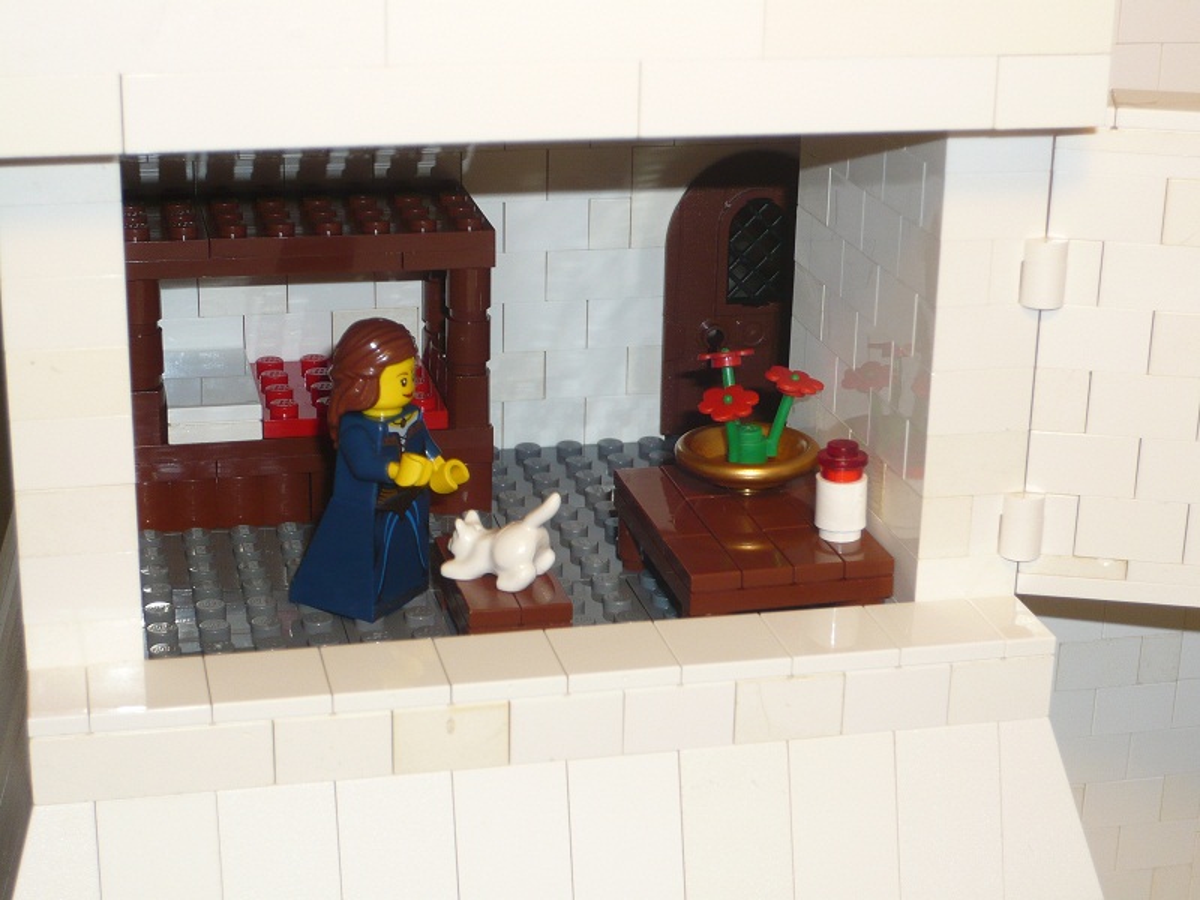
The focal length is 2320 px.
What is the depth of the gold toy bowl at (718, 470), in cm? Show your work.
Opposite edges: (674, 456), (817, 460)
Real size ≈ 2.3 cm
Size in the image = √((817 − 674)² + (460 − 456)²) = 143 px
Distance = focal length × real size ÷ size in the image = 2320 × 2.3 ÷ 143 = 37.3 cm
